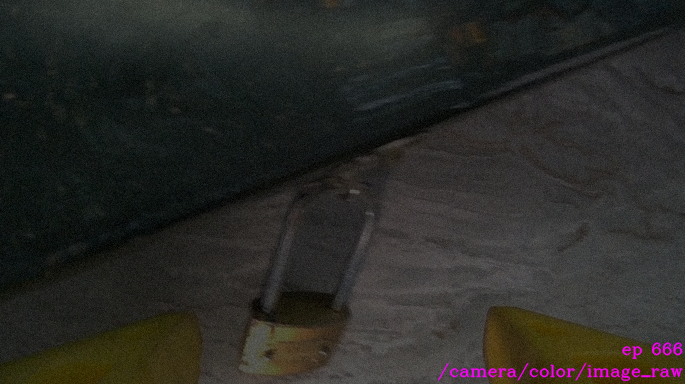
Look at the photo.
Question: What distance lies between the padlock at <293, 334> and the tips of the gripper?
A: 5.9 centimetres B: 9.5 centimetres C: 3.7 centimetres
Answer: C

